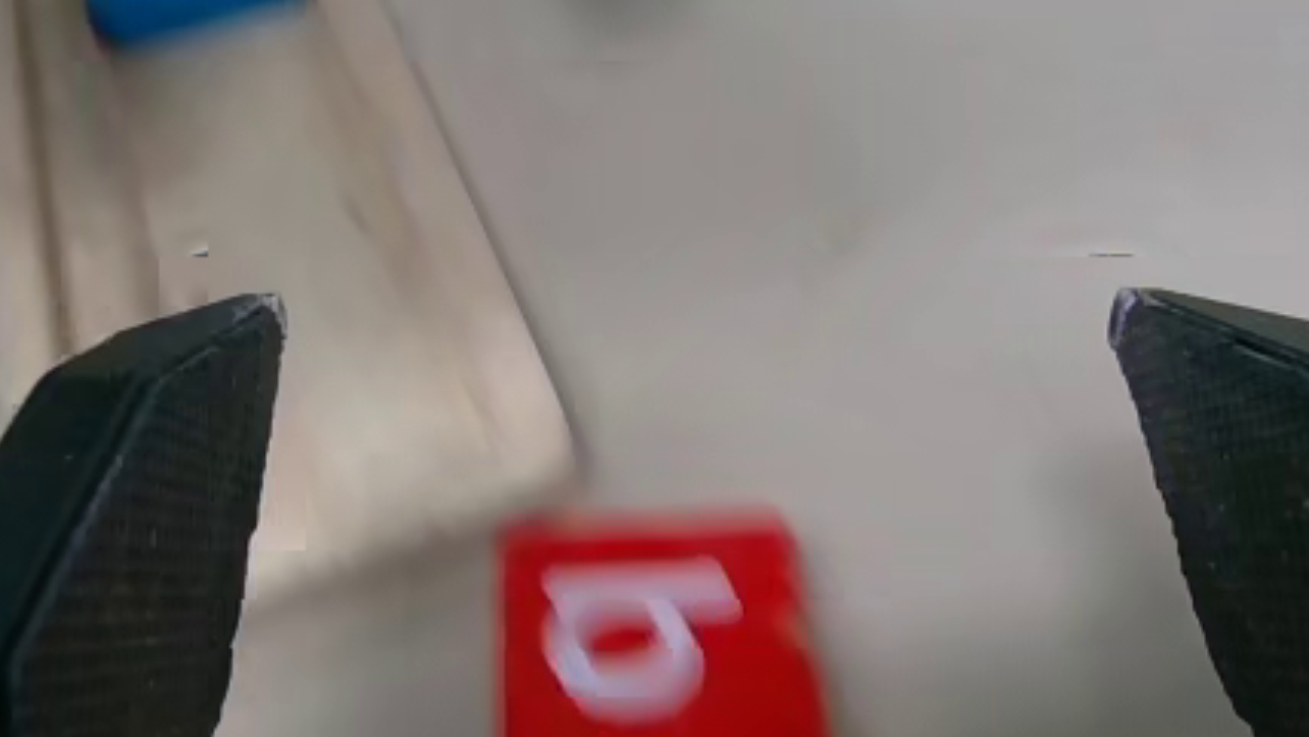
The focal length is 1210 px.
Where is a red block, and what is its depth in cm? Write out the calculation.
Pixel: (665, 695)
Edge pixels: (502, 690), (817, 681)
Size in pixels = √((817 − 502)² + (690 − 681)²) = 315 px
Actual size ≈ 2.9 cm
Distance = focal length × actual size ÷ size in pixels = 1210 × 2.9 ÷ 315 = 11.1 cm
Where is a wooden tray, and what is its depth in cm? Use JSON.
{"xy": [255, 154], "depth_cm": 16.9}
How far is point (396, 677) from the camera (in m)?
0.118
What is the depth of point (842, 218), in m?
0.160
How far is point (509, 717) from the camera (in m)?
0.108
